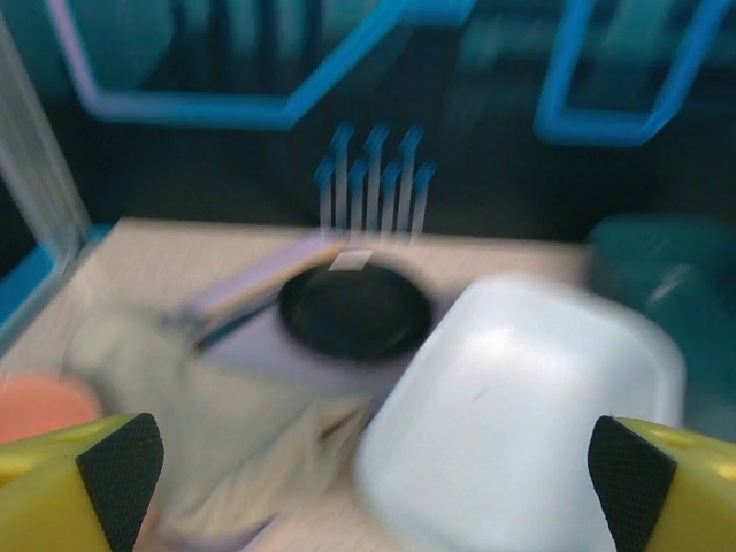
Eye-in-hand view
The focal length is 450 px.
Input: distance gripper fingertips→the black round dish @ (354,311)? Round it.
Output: The fingertips are 13 inches from the black round dish @ (354,311).
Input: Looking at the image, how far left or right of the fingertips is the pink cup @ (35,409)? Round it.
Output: Close to 9 inches left.
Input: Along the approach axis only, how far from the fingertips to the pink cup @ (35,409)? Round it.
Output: 6 inches forward.
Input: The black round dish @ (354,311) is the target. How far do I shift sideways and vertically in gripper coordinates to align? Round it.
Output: To line the gripper up with the black round dish @ (354,311) in its own frame, it should move 1 inch left and 6 inches down.
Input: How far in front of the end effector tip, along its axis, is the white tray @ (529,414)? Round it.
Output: Around 8 inches forward.
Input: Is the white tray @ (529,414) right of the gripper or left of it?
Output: My answer: right.
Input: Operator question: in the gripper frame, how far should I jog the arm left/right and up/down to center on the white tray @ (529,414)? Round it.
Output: Aligning the claw with the white tray @ (529,414) in the tool frame takes 5 inches right and 7 inches down.
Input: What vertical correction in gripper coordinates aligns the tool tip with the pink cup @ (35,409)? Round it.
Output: The up/down offset of the pink cup @ (35,409) from the tool axis, in the gripper frame, is 5 inches down.
